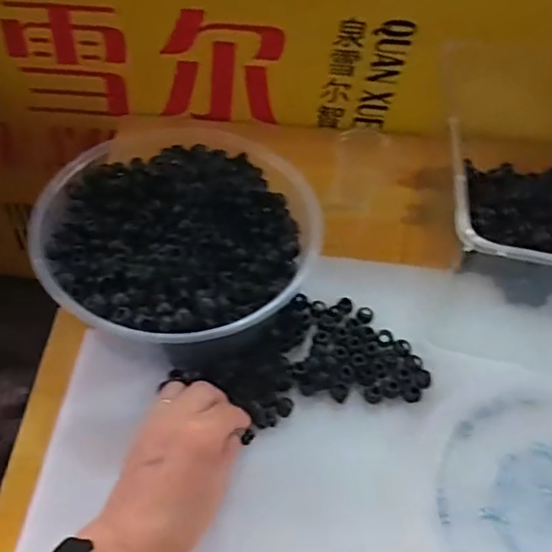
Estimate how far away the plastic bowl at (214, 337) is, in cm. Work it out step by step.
Endpoints: (26, 240), (323, 240)
True size ≈ 28.3 cm
Size in the image = 323 − 26 = 297 px
Focal length ≈ 560 px
Depth = focal length × true size / size in the image = 560 × 28.3 / 297 = 53.4 cm
